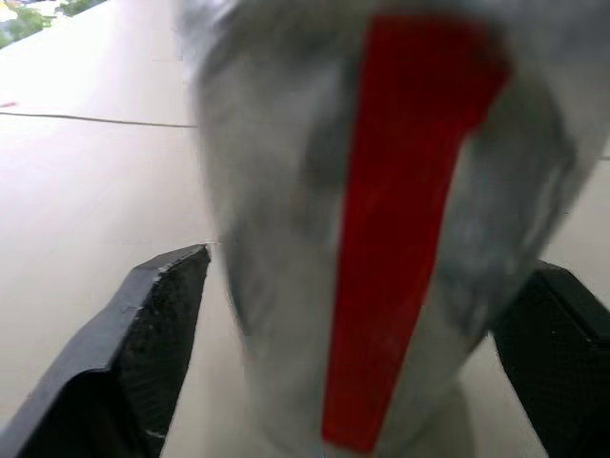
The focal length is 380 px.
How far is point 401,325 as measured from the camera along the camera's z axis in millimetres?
61

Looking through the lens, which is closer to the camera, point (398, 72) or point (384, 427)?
point (398, 72)

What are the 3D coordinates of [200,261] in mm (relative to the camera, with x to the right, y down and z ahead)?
(-24, 7, 86)

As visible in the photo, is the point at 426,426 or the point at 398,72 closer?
the point at 398,72

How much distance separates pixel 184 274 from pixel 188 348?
0.052 feet

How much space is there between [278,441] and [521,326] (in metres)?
0.056

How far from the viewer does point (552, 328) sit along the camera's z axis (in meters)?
0.069

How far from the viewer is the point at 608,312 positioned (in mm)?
66

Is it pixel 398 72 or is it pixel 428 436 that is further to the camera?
pixel 428 436

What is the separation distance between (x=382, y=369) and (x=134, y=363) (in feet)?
0.136

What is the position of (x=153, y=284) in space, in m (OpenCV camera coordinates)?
(-0.028, 0.010, 0.068)

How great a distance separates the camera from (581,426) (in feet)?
0.208

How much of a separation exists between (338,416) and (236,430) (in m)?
0.023

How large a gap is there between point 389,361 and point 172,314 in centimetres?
4.1

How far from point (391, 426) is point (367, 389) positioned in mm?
14

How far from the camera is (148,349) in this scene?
6.4 centimetres

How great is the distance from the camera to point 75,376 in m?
0.055

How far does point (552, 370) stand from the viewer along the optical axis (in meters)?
0.069

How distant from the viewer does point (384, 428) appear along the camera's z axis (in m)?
0.074

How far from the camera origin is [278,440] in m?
0.080

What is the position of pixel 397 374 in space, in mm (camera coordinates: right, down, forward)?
(16, 26, 66)
